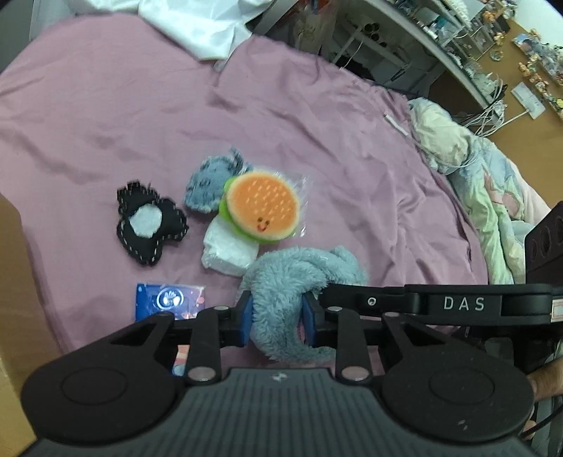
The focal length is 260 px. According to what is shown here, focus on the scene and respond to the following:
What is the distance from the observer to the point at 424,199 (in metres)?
0.421

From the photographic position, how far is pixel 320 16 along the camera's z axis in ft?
2.097

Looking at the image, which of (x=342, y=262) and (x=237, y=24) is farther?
(x=237, y=24)

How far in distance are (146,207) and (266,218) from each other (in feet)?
0.320

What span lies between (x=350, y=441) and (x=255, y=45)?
0.537 metres

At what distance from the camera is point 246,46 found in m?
0.379

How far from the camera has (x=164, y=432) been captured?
37mm

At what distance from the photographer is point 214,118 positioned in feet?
0.921

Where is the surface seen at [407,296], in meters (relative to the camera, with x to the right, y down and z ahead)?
(0.060, 0.029, 0.109)

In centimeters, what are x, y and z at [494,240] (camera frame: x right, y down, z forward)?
(51.3, 1.4, 46.6)

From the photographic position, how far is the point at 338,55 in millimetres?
785

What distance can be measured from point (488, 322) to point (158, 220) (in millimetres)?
218

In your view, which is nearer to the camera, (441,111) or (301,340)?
(301,340)

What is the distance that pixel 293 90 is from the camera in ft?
1.196

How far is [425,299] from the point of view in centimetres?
10.4

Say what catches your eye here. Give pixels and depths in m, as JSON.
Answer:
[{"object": "burger plush", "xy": [262, 210], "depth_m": 0.182}, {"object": "pink bedsheet", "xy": [317, 116], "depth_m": 0.364}]

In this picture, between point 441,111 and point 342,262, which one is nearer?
point 342,262

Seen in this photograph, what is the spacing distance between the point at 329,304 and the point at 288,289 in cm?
2.5
